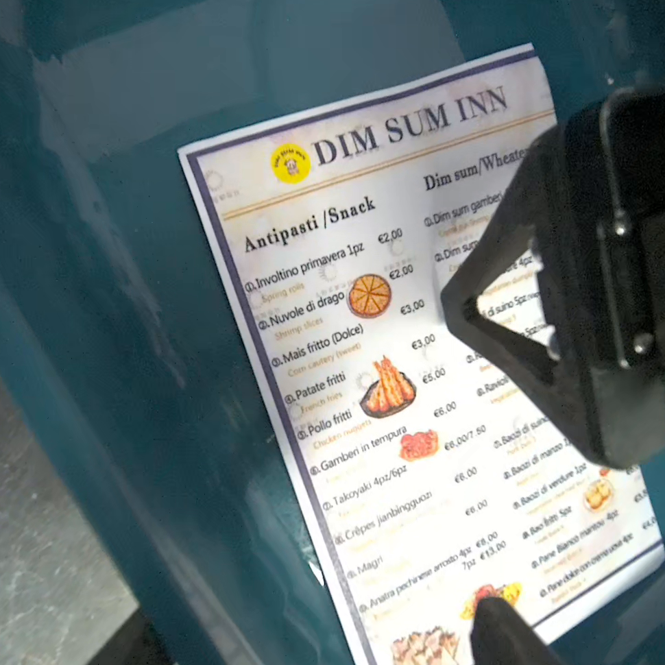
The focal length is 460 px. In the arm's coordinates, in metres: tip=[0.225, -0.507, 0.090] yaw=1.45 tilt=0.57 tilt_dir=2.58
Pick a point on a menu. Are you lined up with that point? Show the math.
Menu: pixel (456, 506)
Going straight down, the gripper lands at: (263, 530)
Error right in the image ~ 0.073 m
Error up in the image ~ 0.003 m
Image right, in the arm's axes = (cos(yaw), sin(yaw)) = (cos(1.45), sin(1.45)) = (0.121, 0.993)
Image up, in the arm's axes = (-sin(yaw), cos(yaw)) = (-0.993, 0.121)
Move = error right * image right + error up * image up = 0.073 * (0.121, 0.993) + 0.003 * (-0.993, 0.121) = (0.006, 0.073) m
Goal = tip + move = (0.225, -0.507) + (0.006, 0.073) = (0.231, -0.434) m
Length of the move = sqrt(0.006**2 + 0.073**2) = 0.073 m
Lined up (within 0.02 m)? 0.073 >= 0.02, so no
